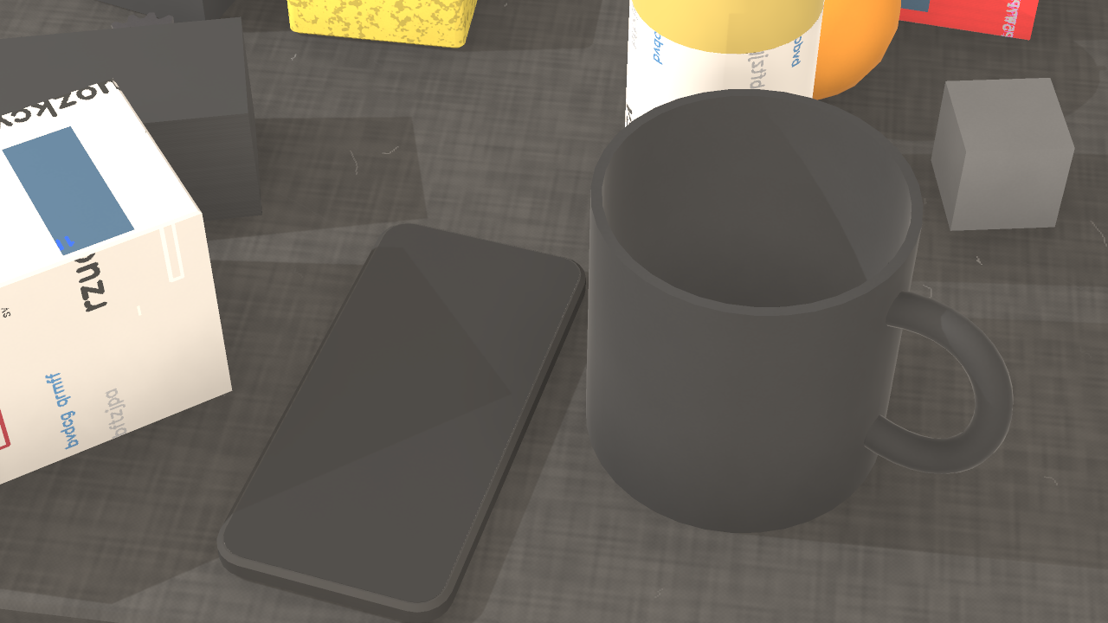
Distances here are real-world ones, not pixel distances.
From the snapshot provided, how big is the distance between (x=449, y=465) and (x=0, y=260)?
136mm

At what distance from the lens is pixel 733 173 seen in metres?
0.58

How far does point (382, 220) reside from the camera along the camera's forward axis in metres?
0.65

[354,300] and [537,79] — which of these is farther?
[537,79]

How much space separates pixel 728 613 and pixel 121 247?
192 mm

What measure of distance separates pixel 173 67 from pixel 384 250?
0.294 ft

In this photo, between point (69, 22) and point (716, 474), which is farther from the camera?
point (69, 22)

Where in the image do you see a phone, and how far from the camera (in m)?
(405, 424), 0.583 m

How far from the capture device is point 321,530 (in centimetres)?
55.6

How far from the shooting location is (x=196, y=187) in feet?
2.11

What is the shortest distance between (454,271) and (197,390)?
8.8 cm

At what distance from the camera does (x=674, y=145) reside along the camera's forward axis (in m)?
0.57

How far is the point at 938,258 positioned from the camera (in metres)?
0.64

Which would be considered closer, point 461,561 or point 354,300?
point 461,561

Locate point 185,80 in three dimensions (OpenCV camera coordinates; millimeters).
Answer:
(-116, -73, 635)

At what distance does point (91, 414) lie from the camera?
1.894ft

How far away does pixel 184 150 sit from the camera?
631 millimetres

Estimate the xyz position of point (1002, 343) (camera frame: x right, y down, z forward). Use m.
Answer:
(0.137, 0.010, 0.617)

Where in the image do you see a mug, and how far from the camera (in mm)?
[763, 376], 519 mm
